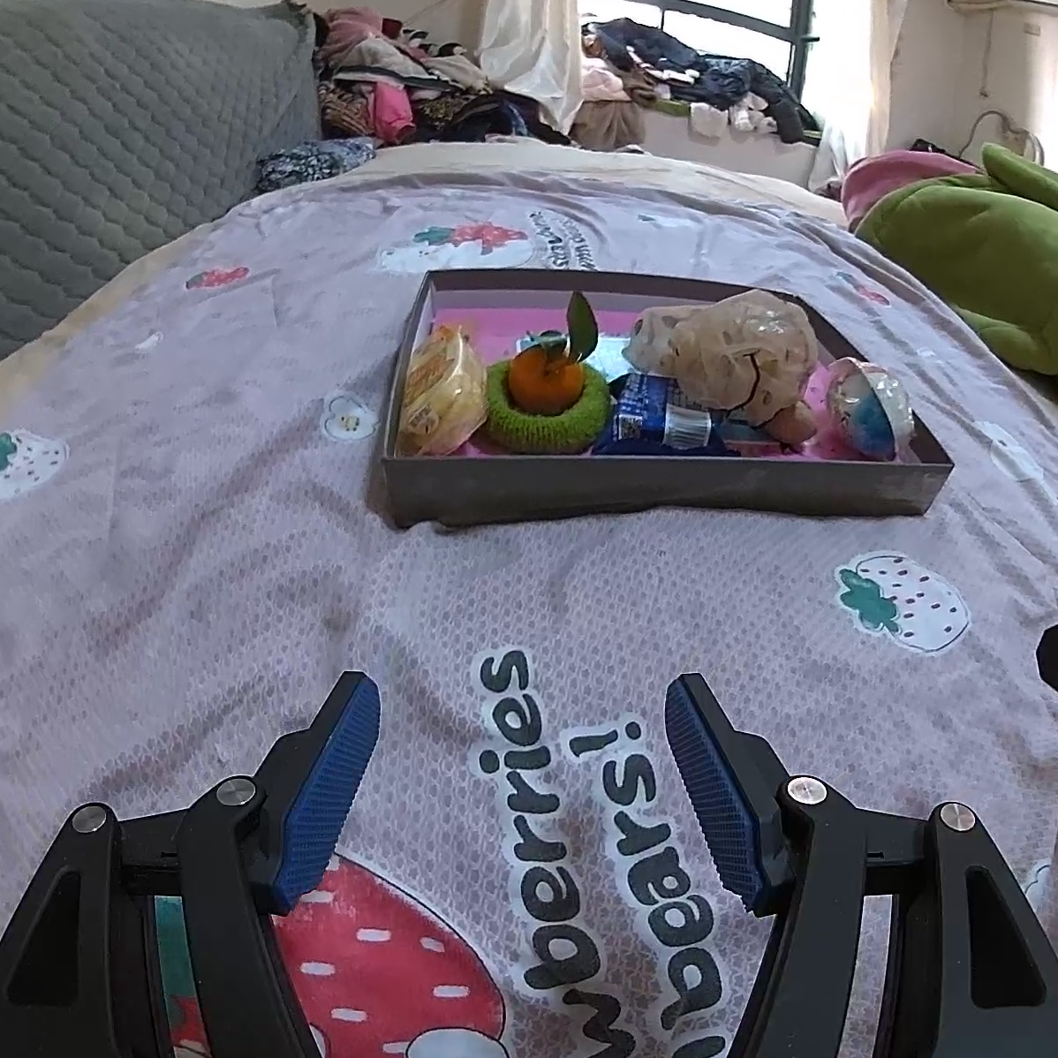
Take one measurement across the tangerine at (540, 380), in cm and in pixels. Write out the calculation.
Actual size ≈ 3.9 cm
Opposite edges: (509, 373), (582, 391)
Size in pixels = √((582 - 509)² + (391 - 373)²) = 75 px
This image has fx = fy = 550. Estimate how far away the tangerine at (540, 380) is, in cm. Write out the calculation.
Depth = focal length · actual size / size in pixels = 550 · 3.9 / 75 = 28.6 cm
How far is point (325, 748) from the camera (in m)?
0.087
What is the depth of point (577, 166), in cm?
101.1
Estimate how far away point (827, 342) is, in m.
0.356
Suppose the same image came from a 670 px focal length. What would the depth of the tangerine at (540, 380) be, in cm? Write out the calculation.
Depth = focal length · actual size / size in pixels = 670 · 3.9 / 75 = 34.8 cm
